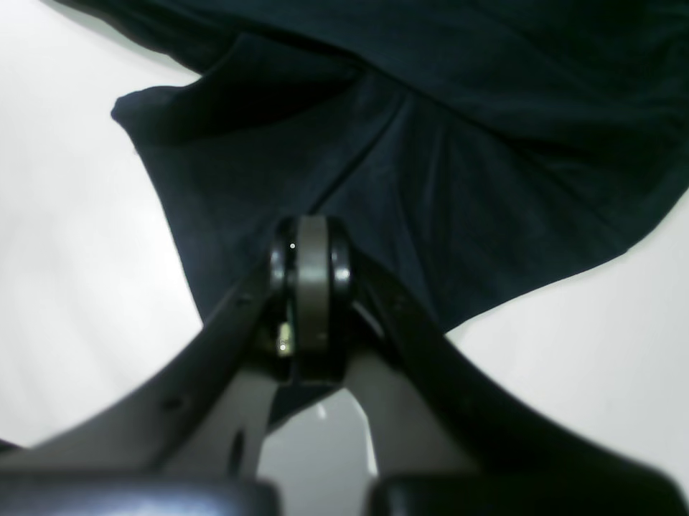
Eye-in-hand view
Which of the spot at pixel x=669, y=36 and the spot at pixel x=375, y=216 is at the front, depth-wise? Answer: spot at pixel x=375, y=216
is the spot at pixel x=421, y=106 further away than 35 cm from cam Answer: No
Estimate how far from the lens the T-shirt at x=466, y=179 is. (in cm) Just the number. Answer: 24.6
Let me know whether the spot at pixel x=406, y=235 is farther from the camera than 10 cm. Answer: Yes
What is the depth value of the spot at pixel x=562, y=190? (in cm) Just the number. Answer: 26.0
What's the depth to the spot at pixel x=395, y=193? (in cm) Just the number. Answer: 22.8
